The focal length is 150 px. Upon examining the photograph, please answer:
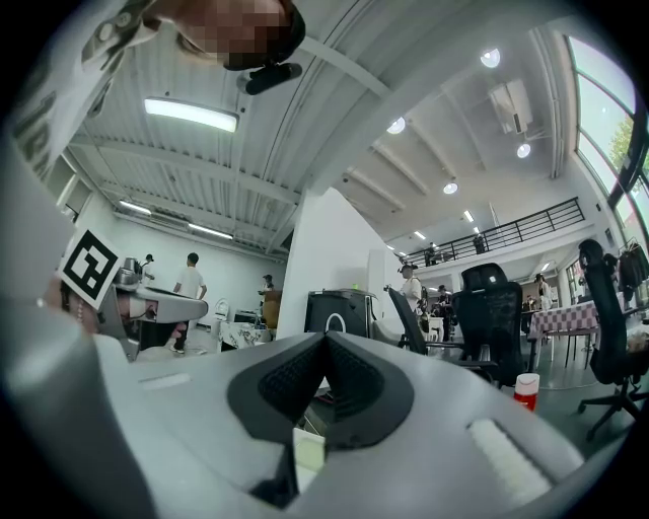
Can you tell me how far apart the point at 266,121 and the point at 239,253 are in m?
4.107

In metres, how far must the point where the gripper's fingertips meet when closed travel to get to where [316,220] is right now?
1.928

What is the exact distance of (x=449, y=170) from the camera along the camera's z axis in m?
4.388

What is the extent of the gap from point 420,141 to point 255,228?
18.678 feet

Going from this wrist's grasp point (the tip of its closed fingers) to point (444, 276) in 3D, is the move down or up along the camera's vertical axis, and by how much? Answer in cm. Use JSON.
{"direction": "down", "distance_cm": 67.4}

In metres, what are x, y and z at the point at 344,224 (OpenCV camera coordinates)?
(0.390, -0.711, 3.323)

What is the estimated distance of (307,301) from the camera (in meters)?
1.637

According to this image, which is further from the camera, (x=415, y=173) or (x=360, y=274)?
(x=415, y=173)

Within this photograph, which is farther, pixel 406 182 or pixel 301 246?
pixel 406 182

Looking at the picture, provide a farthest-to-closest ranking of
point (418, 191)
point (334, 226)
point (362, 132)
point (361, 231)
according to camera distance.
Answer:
1. point (418, 191)
2. point (361, 231)
3. point (334, 226)
4. point (362, 132)

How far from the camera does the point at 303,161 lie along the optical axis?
1.815 m

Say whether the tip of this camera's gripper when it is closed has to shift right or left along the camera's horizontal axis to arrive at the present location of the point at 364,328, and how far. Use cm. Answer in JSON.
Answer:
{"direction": "right", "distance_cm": 36.8}

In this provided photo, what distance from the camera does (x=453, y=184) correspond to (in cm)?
388.7

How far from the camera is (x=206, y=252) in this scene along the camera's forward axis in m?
3.941

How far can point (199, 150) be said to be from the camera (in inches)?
60.73

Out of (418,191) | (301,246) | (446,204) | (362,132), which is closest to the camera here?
(362,132)

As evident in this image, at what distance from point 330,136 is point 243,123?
3.262 feet

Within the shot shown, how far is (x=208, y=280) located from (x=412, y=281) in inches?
203.98

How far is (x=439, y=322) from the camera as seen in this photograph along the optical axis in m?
2.848

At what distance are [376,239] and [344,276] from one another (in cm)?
163.7

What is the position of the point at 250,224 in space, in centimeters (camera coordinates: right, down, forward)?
(-191.5, -81.1, 358.7)

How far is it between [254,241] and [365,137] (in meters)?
4.134

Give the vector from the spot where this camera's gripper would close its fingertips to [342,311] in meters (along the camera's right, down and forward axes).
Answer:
(0.146, 0.439, 1.202)

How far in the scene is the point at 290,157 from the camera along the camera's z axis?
1761 millimetres

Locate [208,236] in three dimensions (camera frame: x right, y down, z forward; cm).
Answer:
(-362.8, -61.0, 398.1)

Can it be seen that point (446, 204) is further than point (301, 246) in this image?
Yes

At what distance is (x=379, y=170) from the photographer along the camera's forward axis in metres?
5.141
